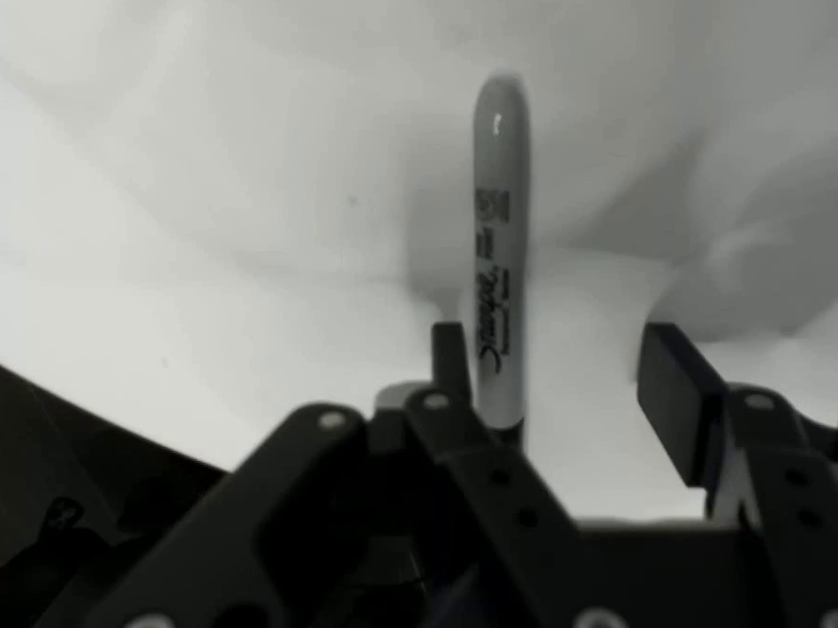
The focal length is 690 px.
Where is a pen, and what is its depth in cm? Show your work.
Location: (502, 251)
Opposite edges: (474, 252), (527, 253)
Size in pixels = √((527 - 474)² + (253 - 252)²) = 53 px
Real size ≈ 1.2 cm
Depth = focal length · real size / size in pixels = 690 · 1.2 / 53 = 15.6 cm
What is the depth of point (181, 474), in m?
1.300
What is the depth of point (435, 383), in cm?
13.5
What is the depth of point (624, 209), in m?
0.152
